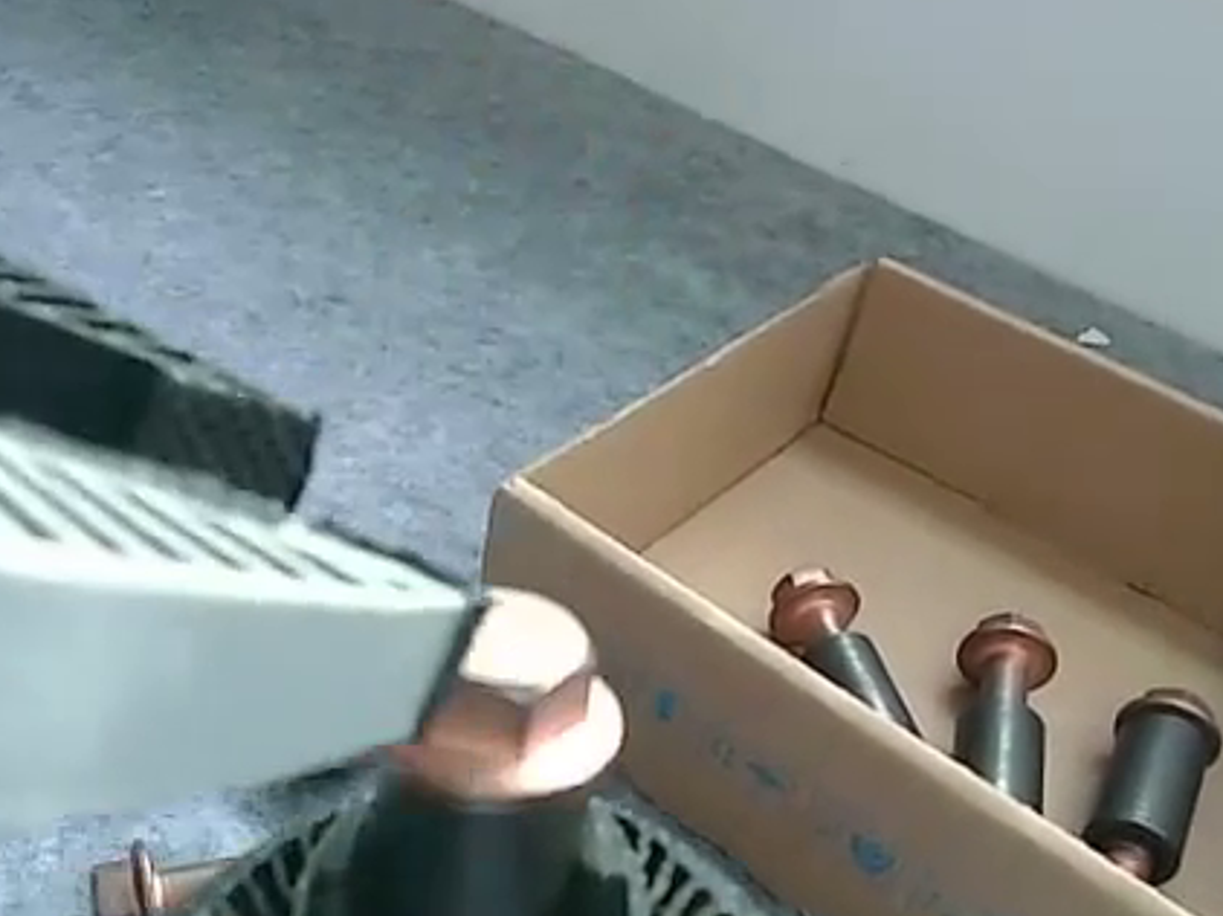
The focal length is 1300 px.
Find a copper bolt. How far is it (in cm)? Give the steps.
Position in the image: (815, 604)
Opposite edges: (769, 610), (859, 610)
Size in the image = 859 - 769 = 90 px
Real size ~ 2.1 cm
Depth = focal length * real size / size in the image = 1300 * 2.1 / 90 = 30.3 cm
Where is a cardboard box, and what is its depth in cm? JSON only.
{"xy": [905, 439], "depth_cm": 35.2}
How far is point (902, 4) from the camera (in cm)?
45.9
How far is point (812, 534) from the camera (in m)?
0.329
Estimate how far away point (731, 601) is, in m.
0.306
